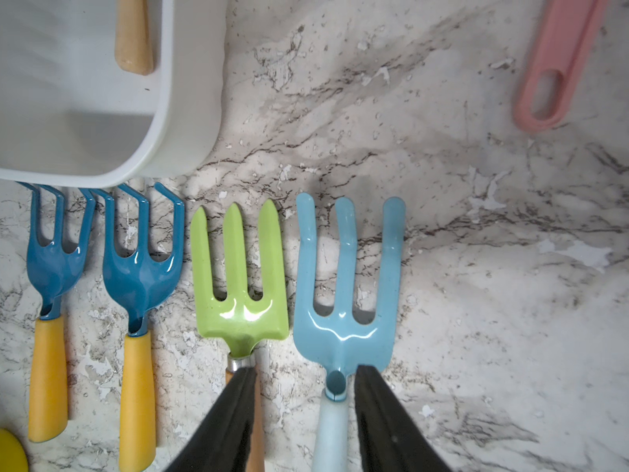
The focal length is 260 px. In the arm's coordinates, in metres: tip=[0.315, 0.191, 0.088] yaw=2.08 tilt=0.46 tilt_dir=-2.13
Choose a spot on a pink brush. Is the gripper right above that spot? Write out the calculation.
Pink brush: pixel (573, 18)
Spot straight below the gripper: (328, 311)
Error right in the picture ≈ 0.119 m
Error up in the picture ≈ 0.148 m
Picture right, in the arm's axes = (cos(yaw), sin(yaw)) = (cos(2.08), sin(2.08)) = (-0.487, 0.873)
Picture up, in the arm's axes = (-sin(yaw), cos(yaw)) = (-0.873, -0.487)
Move = error right · picture right + error up · picture up = 0.119 · (-0.487, 0.873) + 0.148 · (-0.873, -0.487) = (-0.187, 0.032) m
Goal = tip + move = (0.315, 0.191) + (-0.187, 0.032) = (0.128, 0.223) m
Length of the move = √((-0.187)² + 0.032²) = 0.190 m
Lined up (within 0.02 m)? 0.190 ≥ 0.02, so no
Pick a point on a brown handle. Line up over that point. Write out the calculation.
Brown handle: pixel (133, 51)
Spot straight below the gripper: (328, 311)
Error right in the picture ≈ -0.125 m
Error up in the picture ≈ 0.156 m
Picture right, in the arm's axes = (cos(yaw), sin(yaw)) = (cos(2.08), sin(2.08)) = (-0.487, 0.873)
Picture up, in the arm's axes = (-sin(yaw), cos(yaw)) = (-0.873, -0.487)
Move = error right · picture right + error up · picture up = -0.125 · (-0.487, 0.873) + 0.156 · (-0.873, -0.487) = (-0.075, -0.185) m
Goal = tip + move = (0.315, 0.191) + (-0.075, -0.185) = (0.240, 0.006) m
Length of the move = √((-0.075)² + (-0.185)²) = 0.200 m
Lined up already (within 0.02 m)? 0.200 ≥ 0.02, so no
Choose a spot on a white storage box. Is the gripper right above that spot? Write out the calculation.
White storage box: pixel (49, 117)
Spot straight below the gripper: (328, 311)
Error right in the picture ≈ -0.214 m
Error up in the picture ≈ 0.127 m
Picture right, in the arm's axes = (cos(yaw), sin(yaw)) = (cos(2.08), sin(2.08)) = (-0.487, 0.873)
Picture up, in the arm's axes = (-sin(yaw), cos(yaw)) = (-0.873, -0.487)
Move = error right · picture right + error up · picture up = -0.214 · (-0.487, 0.873) + 0.127 · (-0.873, -0.487) = (-0.007, -0.249) m
Goal = tip + move = (0.315, 0.191) + (-0.007, -0.249) = (0.308, -0.058) m
Length of the move = √((-0.007)² + (-0.249)²) = 0.249 m
Lined up (within 0.02 m)? 0.249 ≥ 0.02, so no
